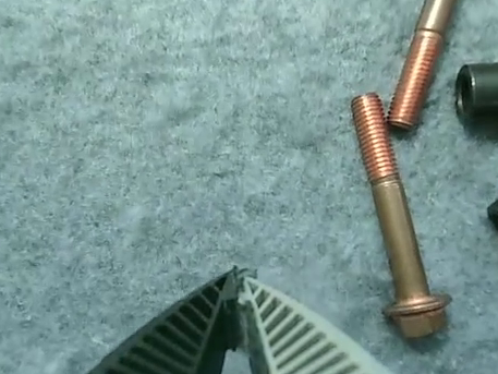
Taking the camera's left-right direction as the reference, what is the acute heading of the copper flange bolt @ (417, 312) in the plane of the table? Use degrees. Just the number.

74

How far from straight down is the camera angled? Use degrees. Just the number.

9

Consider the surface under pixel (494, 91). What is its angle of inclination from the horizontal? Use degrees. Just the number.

9

